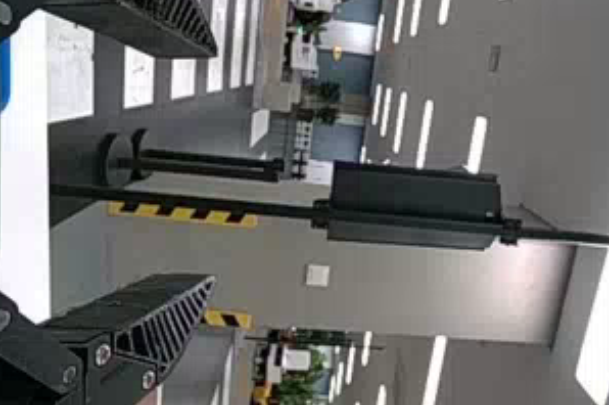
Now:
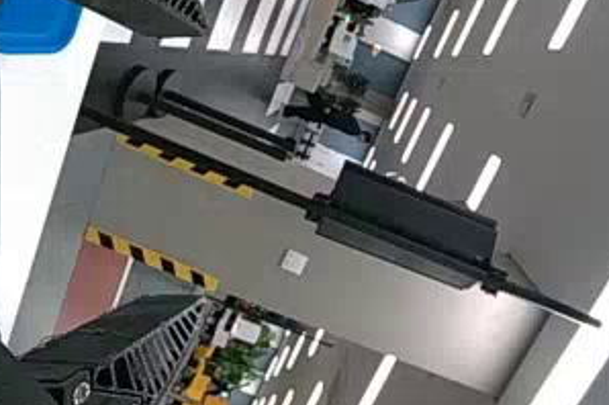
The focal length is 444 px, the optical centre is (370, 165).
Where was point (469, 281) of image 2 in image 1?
[487, 239]
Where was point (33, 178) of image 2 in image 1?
[23, 251]
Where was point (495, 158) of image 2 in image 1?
[481, 119]
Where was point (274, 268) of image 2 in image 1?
[300, 287]
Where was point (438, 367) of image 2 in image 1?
[486, 332]
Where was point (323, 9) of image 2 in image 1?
[274, 28]
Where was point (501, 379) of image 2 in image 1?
[550, 326]
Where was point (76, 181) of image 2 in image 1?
[84, 261]
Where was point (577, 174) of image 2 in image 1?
[561, 109]
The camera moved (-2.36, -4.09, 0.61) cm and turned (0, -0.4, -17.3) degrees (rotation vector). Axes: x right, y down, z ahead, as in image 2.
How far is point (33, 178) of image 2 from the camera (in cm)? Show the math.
Match in image 1: (23, 251)
Lens distortion: small
With the camera's turn undone = (23, 251) rotated by (0, 0.4, 17.3) degrees = (18, 144)
Shift in y = 144 − 178 = -34 px
Pixels from centre = 144 − 165 = -21 px
Depth = (focal length × move down − pixels from centre × move ahead) ÷ shift = (444 × (-4.09) − (-21) × 0.61) ÷ (-34) = (-1815.96 − (-12.81)) ÷ (-34) = -1803.15 ÷ (-34) = 53.0 cm
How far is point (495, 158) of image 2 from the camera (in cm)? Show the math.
Match in image 1: (481, 119)
Lens distortion: small
With the camera's turn undone = (481, 119) rotated by (0, 0.4, 17.3) degrees = (493, 155)
Shift in y = 155 − 158 = -3 px, too small to triangulate
Estimated depth ≈ 426.2 cm
